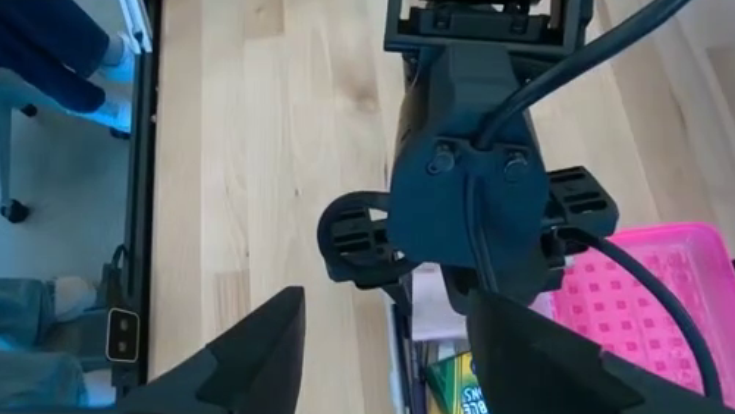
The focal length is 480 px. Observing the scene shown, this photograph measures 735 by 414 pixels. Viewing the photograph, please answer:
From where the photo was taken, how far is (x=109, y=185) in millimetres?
1335

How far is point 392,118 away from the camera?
0.488 metres

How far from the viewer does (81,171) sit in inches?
53.43

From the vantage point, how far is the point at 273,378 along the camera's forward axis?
76 mm

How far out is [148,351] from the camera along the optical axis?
1.361ft

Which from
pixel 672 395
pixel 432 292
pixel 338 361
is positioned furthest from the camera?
pixel 338 361

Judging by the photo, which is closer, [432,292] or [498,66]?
[498,66]

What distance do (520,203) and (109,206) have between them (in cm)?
138.3

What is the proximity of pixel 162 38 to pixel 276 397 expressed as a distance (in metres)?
0.555

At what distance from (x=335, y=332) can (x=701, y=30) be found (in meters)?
0.481

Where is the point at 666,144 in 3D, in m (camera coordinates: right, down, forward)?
(0.283, -0.059, 0.467)

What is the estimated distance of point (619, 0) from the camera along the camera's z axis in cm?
52.8

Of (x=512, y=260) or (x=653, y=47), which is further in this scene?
(x=653, y=47)

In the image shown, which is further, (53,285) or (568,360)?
(53,285)

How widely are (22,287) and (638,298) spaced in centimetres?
127.7

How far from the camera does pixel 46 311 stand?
3.711 feet

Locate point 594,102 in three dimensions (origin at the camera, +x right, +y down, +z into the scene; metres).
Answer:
(0.224, -0.103, 0.486)

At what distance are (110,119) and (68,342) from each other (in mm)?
601

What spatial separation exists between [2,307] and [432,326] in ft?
3.622

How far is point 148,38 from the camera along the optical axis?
0.524 m

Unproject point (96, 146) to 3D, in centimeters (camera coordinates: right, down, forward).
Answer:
(-81.9, -18.4, 138.5)

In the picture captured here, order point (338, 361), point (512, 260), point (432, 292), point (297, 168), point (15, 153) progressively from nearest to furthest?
point (512, 260) → point (432, 292) → point (338, 361) → point (297, 168) → point (15, 153)

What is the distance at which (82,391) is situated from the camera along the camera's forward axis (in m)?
1.034
